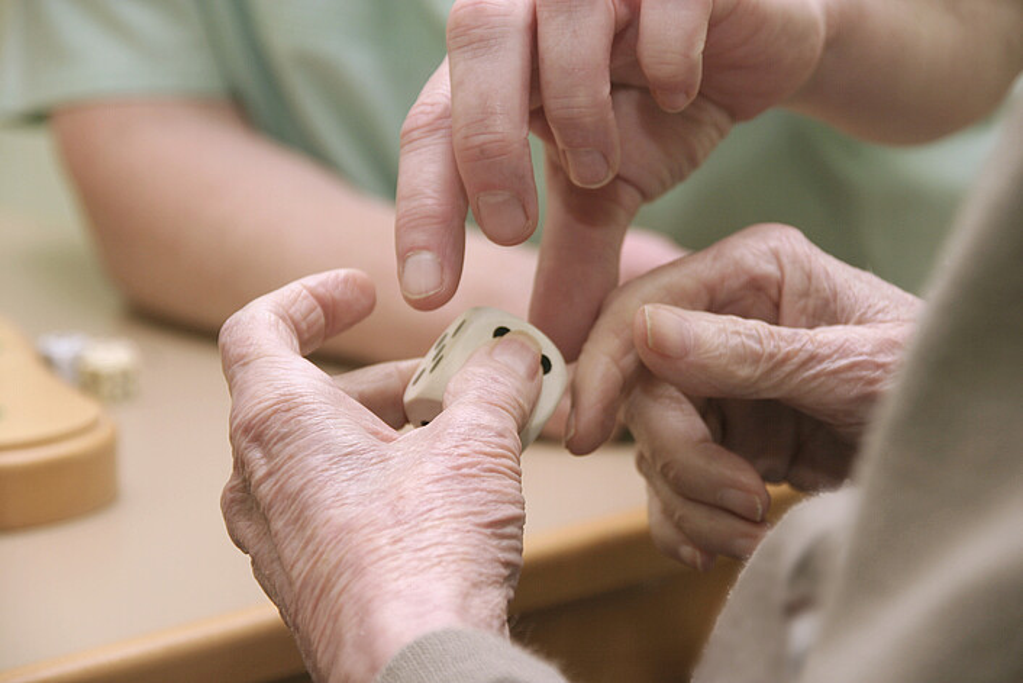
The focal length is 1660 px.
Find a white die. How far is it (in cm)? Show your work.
Pixel: (461, 351)
Edge pixels: (416, 370), (564, 363)
Apparent size = sqrt((564 - 416)**2 + (370 - 363)**2) = 148 px
True size ~ 3.5 cm
Distance = focal length * true size / apparent size = 1660 * 3.5 / 148 = 39.3 cm
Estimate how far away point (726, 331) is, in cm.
40.1
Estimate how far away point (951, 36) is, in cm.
54.6
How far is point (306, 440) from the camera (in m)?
0.349
